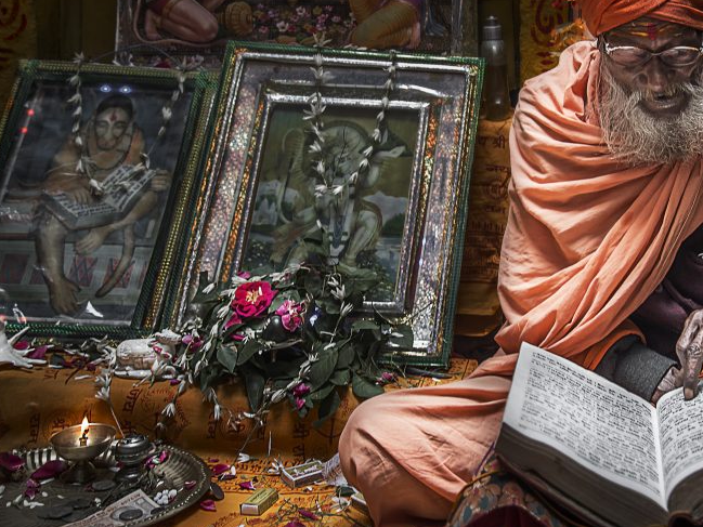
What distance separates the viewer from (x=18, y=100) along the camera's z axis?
4.11 meters

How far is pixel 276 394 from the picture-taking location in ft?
10.8

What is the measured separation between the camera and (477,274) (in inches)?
151

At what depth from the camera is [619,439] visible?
2.08 meters

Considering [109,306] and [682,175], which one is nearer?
[682,175]

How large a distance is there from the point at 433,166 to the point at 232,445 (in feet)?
4.43

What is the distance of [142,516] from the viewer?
285 centimetres

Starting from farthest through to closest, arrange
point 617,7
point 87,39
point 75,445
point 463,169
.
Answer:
point 87,39 → point 463,169 → point 75,445 → point 617,7

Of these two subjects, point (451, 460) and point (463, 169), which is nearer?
point (451, 460)

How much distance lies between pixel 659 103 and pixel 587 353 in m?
0.72

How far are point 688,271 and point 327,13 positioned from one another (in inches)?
93.0

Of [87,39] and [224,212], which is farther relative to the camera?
[87,39]

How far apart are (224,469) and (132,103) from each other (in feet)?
5.62

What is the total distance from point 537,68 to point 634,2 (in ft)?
5.57

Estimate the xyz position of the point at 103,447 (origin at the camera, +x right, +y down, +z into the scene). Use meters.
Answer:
(-0.79, 0.59, 3.06)

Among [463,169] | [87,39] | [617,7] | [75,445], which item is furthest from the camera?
[87,39]

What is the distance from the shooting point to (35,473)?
3115 mm

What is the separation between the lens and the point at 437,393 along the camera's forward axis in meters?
2.76

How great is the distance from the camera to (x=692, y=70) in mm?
2488

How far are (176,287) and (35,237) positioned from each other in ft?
2.05

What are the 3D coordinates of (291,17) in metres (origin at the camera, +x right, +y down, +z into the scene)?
(-0.27, -1.14, 4.32)

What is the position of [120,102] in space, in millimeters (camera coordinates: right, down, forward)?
(-997, -702, 4113)

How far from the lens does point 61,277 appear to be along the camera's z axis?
3823 mm
